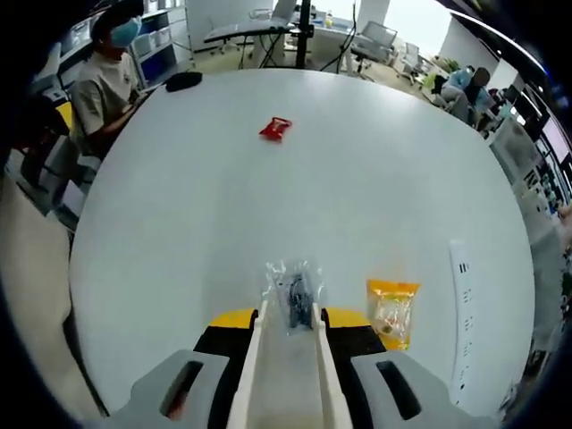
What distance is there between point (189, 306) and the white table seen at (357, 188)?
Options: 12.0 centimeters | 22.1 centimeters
22.1 centimeters
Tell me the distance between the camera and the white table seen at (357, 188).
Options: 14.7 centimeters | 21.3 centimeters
21.3 centimeters
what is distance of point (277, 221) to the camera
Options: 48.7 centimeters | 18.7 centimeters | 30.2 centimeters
18.7 centimeters
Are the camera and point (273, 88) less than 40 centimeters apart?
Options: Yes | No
Yes
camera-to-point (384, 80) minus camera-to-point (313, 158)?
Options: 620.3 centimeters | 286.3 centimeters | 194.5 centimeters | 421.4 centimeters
194.5 centimeters
